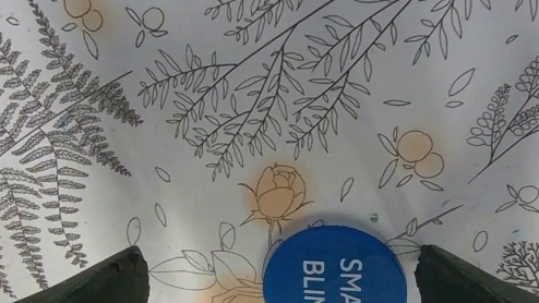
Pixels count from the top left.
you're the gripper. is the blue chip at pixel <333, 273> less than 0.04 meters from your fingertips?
Yes.
